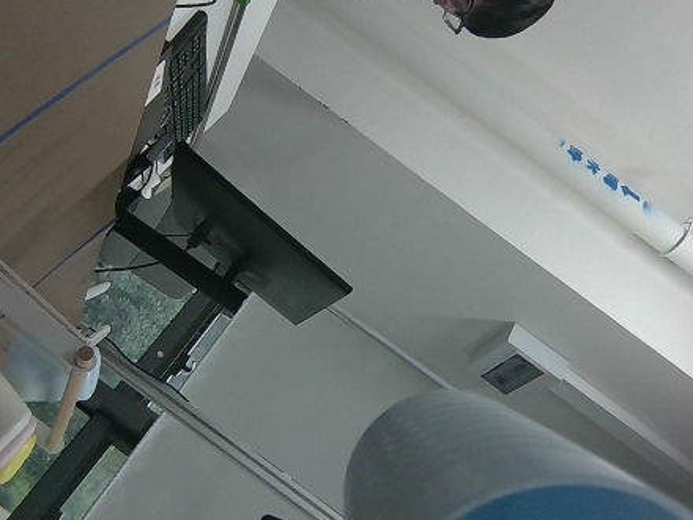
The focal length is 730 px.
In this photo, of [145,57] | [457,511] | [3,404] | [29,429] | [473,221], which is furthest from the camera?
[473,221]

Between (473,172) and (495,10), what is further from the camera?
(473,172)

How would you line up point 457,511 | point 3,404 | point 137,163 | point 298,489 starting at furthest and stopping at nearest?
point 298,489 → point 137,163 → point 3,404 → point 457,511

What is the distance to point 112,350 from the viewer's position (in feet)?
4.353

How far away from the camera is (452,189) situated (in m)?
2.437

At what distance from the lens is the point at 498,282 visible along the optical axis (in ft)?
8.455

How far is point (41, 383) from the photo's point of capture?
72.2cm

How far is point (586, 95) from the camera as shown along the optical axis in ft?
8.898

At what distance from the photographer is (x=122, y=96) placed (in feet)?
2.533

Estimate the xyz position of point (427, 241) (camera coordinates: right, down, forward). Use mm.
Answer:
(284, -65, 2597)

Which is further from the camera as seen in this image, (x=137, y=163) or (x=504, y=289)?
(x=504, y=289)

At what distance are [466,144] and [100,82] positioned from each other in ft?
6.541

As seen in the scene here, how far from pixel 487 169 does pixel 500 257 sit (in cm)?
30.9

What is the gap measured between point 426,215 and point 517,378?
75.2 centimetres

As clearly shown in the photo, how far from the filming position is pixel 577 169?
2.529 metres

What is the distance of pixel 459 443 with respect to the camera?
0.191 metres

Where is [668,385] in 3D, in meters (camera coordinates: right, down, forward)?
(1.083, 0.420, 2.563)

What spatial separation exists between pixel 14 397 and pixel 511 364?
235.5cm

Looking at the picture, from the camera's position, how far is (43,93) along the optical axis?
606 millimetres

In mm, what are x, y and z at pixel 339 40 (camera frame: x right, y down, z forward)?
(-24, -775, 2547)

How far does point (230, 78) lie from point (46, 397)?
1001 millimetres

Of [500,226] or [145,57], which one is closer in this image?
[145,57]

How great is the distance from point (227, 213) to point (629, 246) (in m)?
1.956
